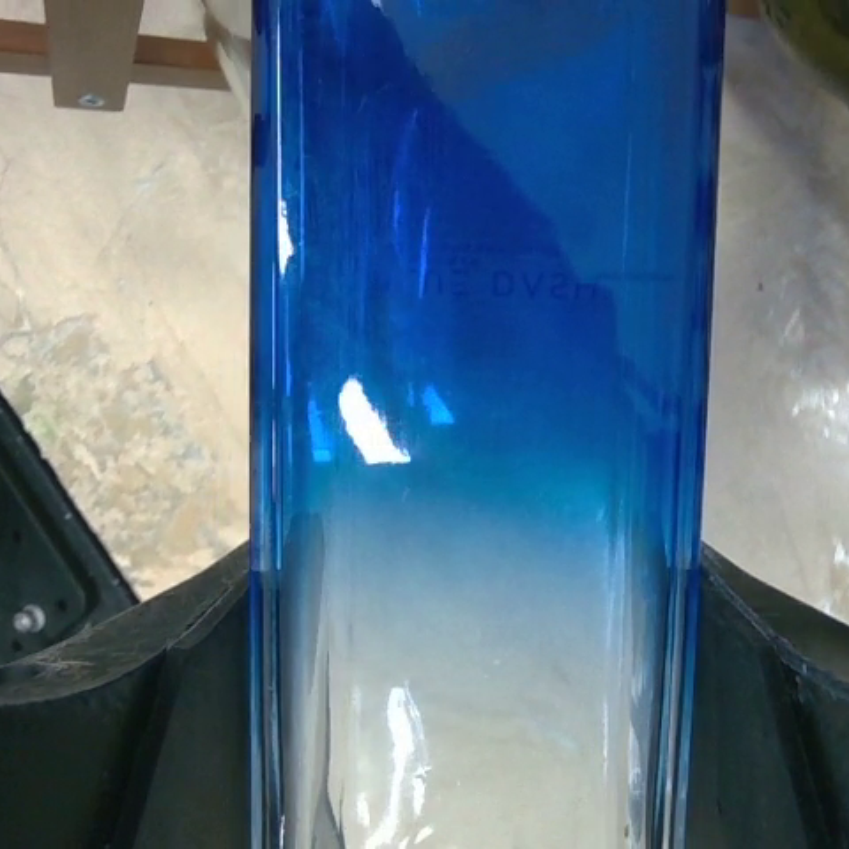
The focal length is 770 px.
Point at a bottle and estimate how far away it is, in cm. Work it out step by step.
Pixel: (485, 131)
Edge pixels: (253, 424), (703, 424)
Span in pixels = 703 − 253 = 450 px
Actual span ≈ 5.9 cm
Depth = focal length × actual span / span in pixels = 770 × 5.9 / 450 = 10.1 cm
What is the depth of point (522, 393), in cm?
9.8
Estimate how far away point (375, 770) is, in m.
0.103
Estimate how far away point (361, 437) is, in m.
0.098
